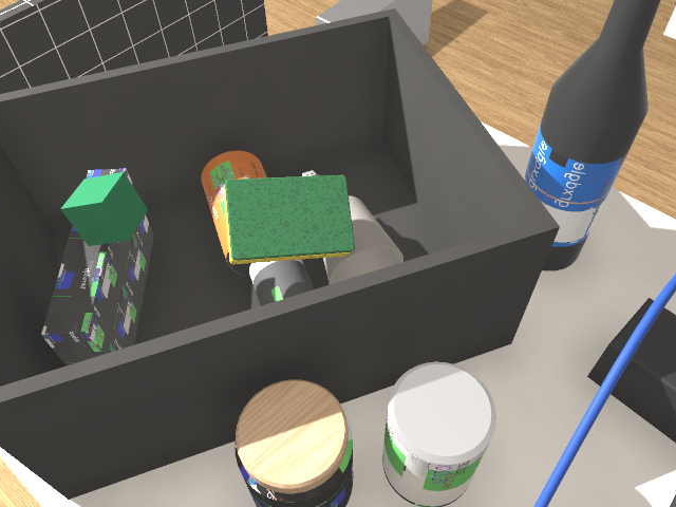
Is the jar located at (295, 447) less than 90cm out from the lens? (Y/N)
Answer:
Y
In three-dimensional space, how far apart are the box located at (98, 293) and the can located at (436, 433)? Tell me briefly.
Answer:
~28cm
For this image, determine the depth of the box located at (98, 293). Tell me briefly.
Answer:
Looks like 49cm.
From the camera, how far is the can located at (436, 433)? Tell me briefly.
Answer:
Close to 41cm.
